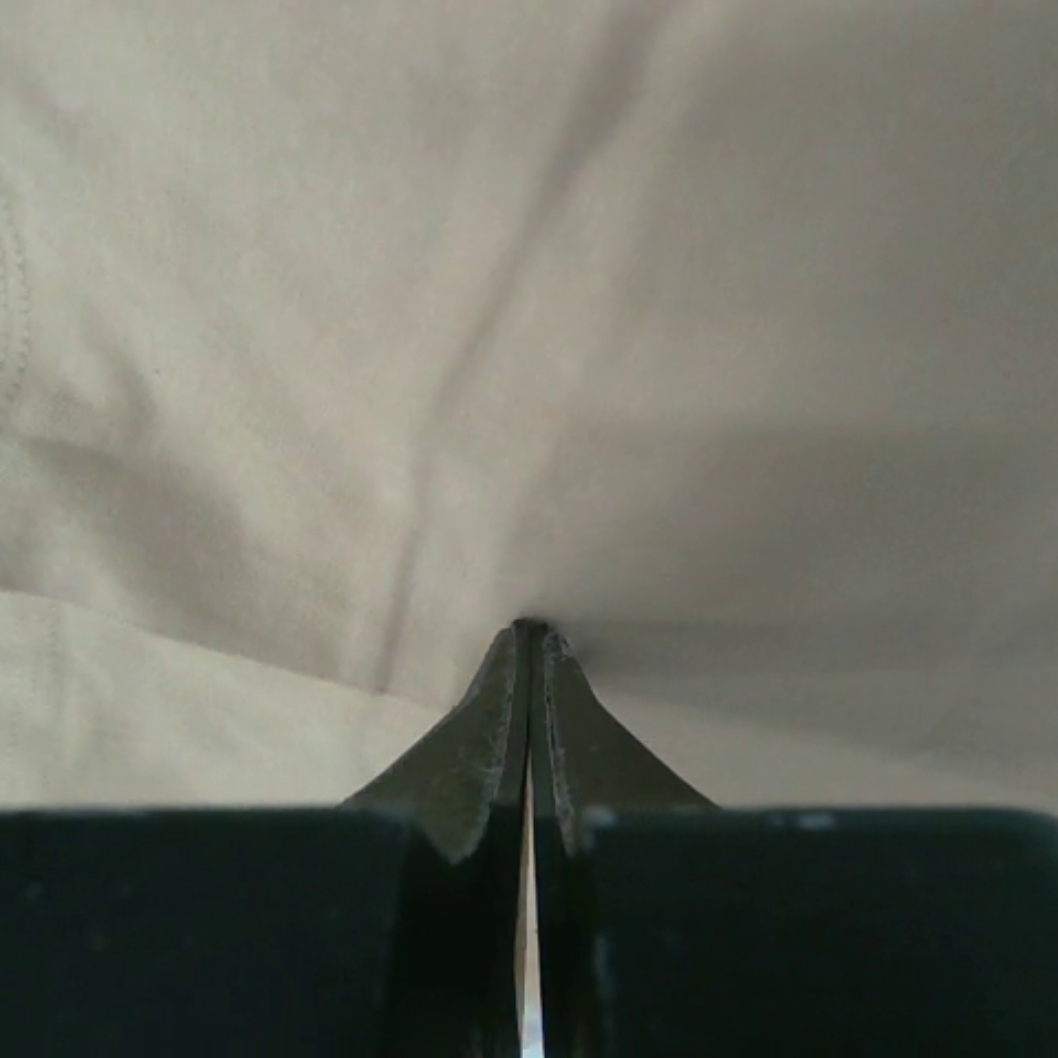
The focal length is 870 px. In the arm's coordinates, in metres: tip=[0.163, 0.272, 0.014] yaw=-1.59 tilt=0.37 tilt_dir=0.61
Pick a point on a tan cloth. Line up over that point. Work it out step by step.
Tan cloth: pixel (790, 347)
Spot straight below the gripper: (531, 651)
Gap right in the picture ≈ 0.035 m
Gap up in the picture ≈ 0.057 m
Picture right, in the arm's axes = (cos(yaw), sin(yaw)) = (cos(-1.59), sin(-1.59)) = (-0.019, -1.000)
Picture up, in the arm's axes = (-sin(yaw), cos(yaw)) = (1.000, -0.019)
Move = gap right × picture right + gap up × picture up = 0.035 × (-0.019, -1.000) + 0.057 × (1.000, -0.019) = (0.056, -0.036) m
Target = tip + move = (0.163, 0.272) + (0.056, -0.036) = (0.219, 0.236) m
Distance to move = √(0.056² + (-0.036)²) = 0.067 m
Lined up already (within 0.02 m)? 0.067 ≥ 0.02, so no
